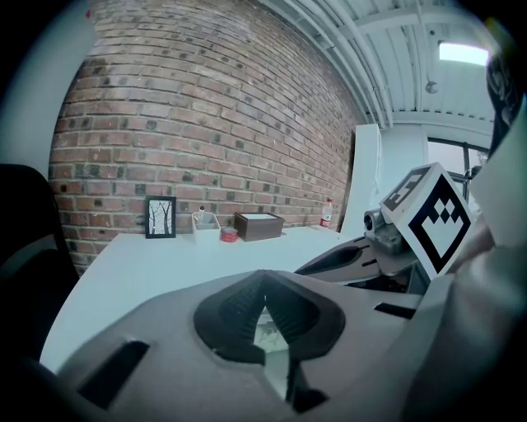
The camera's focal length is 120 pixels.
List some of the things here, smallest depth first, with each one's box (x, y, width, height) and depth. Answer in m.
- black picture frame: [145, 196, 31, 43], 0.344 m
- white basket: [192, 212, 29, 32], 0.393 m
- red round container: [221, 227, 17, 15], 0.457 m
- brown tissue box: [234, 213, 50, 28], 0.485 m
- plastic bottle: [319, 199, 14, 28], 0.781 m

